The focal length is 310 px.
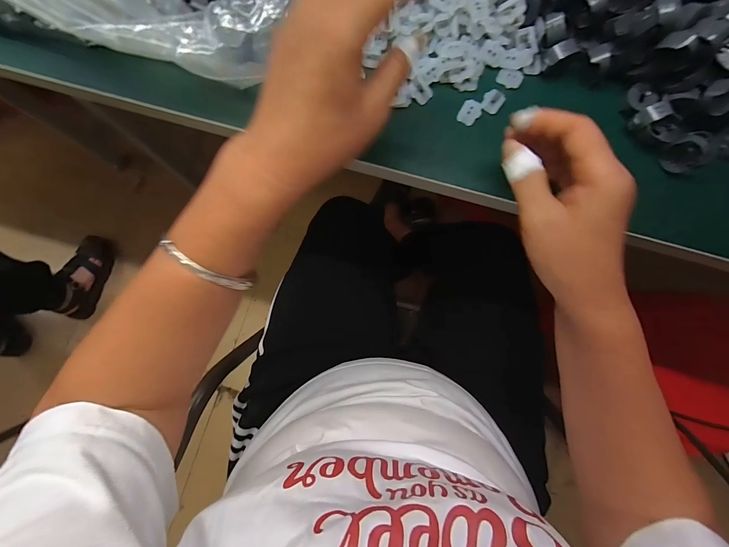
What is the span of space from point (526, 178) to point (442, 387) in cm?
28.4

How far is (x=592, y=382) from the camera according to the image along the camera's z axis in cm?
23.6

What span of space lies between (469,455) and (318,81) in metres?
0.350

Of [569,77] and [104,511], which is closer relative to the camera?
[104,511]

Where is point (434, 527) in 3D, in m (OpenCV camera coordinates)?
(0.045, 0.164, 0.202)

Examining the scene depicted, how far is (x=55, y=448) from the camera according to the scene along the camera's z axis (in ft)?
0.566

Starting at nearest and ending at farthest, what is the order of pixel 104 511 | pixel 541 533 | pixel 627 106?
pixel 104 511 < pixel 541 533 < pixel 627 106

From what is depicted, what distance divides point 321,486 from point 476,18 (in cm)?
41.1

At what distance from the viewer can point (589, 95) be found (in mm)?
291

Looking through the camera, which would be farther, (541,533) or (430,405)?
(430,405)

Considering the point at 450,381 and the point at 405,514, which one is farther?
the point at 450,381

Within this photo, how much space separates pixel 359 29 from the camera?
0.507 ft

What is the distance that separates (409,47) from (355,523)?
0.292m

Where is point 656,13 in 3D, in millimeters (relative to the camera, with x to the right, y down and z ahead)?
(228, -202, 244)

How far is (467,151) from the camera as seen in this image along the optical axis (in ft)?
0.964

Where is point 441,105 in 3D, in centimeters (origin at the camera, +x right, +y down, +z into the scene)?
(7.2, -15.7, 29.2)

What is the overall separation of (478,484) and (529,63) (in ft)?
1.234

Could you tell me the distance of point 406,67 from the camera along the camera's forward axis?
0.193 metres

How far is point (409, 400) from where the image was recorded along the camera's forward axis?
36.1cm

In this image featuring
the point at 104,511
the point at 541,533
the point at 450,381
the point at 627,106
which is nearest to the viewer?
the point at 104,511

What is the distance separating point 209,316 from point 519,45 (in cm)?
35.9

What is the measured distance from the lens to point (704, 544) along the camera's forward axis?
0.216 meters

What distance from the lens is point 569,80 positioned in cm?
29.0
